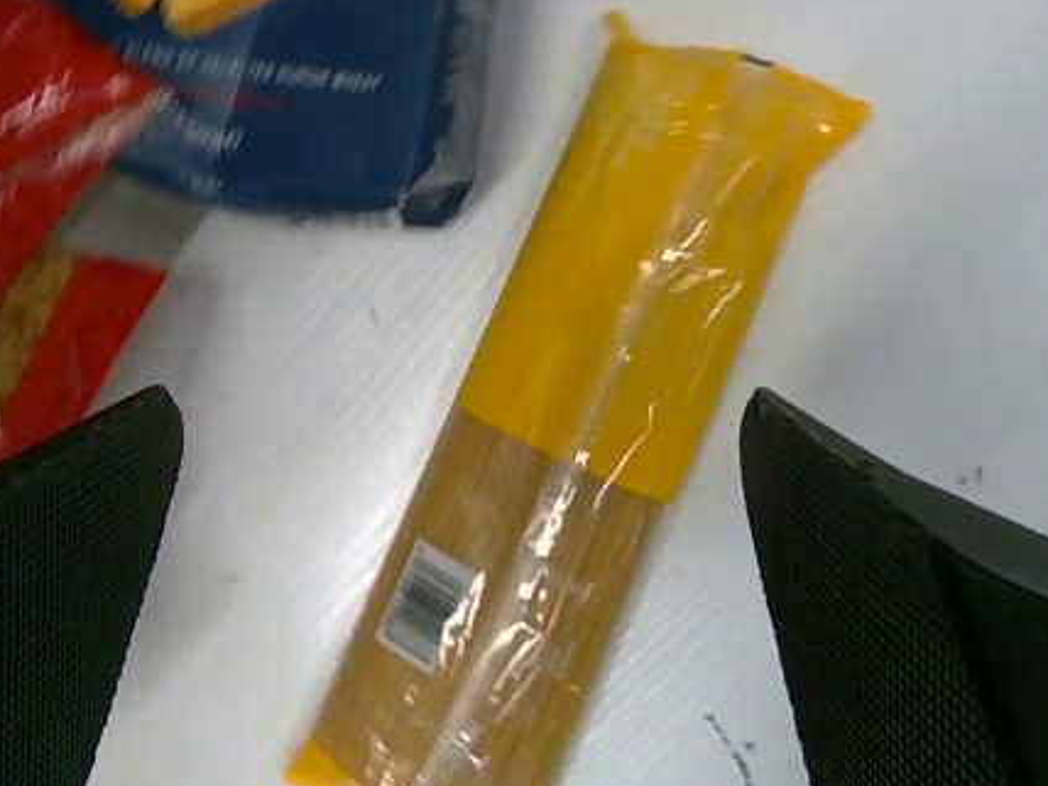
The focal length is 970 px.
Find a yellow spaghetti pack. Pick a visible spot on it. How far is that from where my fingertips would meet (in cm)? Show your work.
Where the fingertips would meet: pixel (452, 405), depth ≈ 14.9 cm
Yellow spaghetti pack: pixel (446, 728), depth ≈ 31.6 cm
Forward = object depth − fingertip depth = 31.6 − 14.9 = 16.7 cm
Right of the fingertips ≈ -0.9 cm
Down from the fingertips ≈ 12.5 cm
Total distance = √(forward² + right² + down²) = √(16.7² + (-0.9)² + 12.5²) = 20.9 cm
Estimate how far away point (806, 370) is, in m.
0.325
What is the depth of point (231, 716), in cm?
36.0
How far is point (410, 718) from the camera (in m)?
0.319
